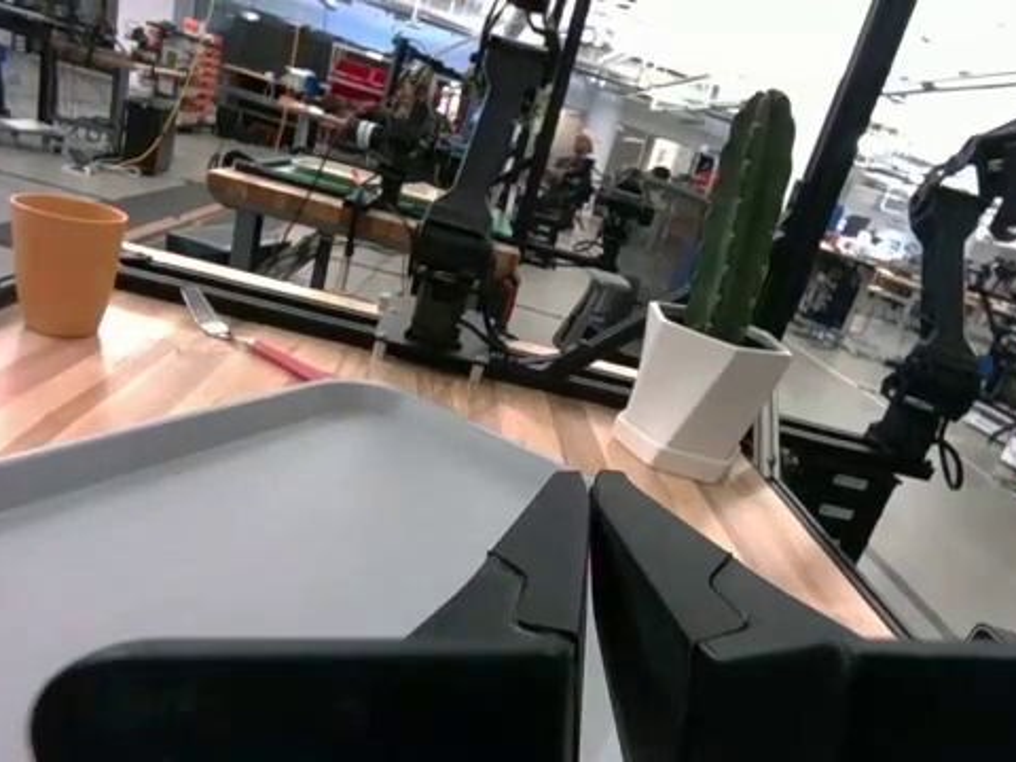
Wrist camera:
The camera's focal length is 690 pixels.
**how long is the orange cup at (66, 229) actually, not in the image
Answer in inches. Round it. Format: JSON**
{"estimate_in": 5}

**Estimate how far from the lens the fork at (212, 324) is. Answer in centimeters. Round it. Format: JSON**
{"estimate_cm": 68}

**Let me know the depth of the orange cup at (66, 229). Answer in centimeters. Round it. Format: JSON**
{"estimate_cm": 53}

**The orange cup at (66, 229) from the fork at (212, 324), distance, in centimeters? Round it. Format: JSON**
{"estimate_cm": 16}

